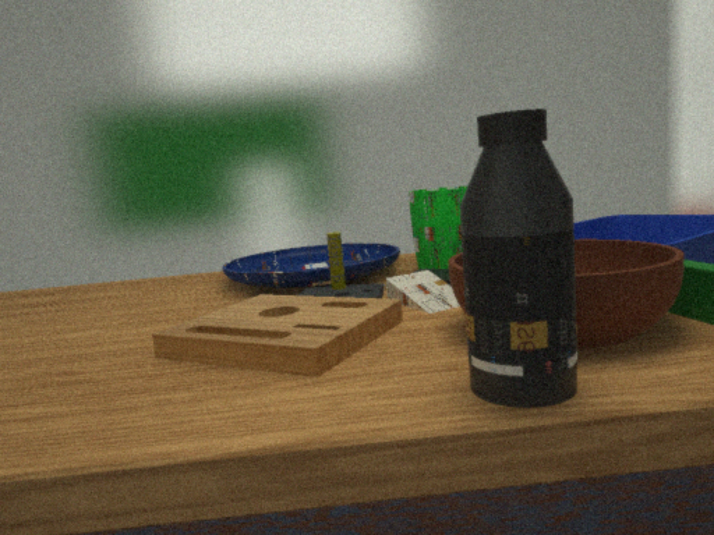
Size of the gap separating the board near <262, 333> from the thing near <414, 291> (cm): 2.7 centimetres
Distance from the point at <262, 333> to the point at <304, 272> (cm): 17.7 centimetres
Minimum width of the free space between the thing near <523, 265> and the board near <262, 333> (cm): 8.2 centimetres
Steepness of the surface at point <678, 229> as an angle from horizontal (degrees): 90°
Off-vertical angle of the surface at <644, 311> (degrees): 22°
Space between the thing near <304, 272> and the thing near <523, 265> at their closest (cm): 25.7 centimetres
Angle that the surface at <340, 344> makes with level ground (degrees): 89°
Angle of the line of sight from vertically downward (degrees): 81°
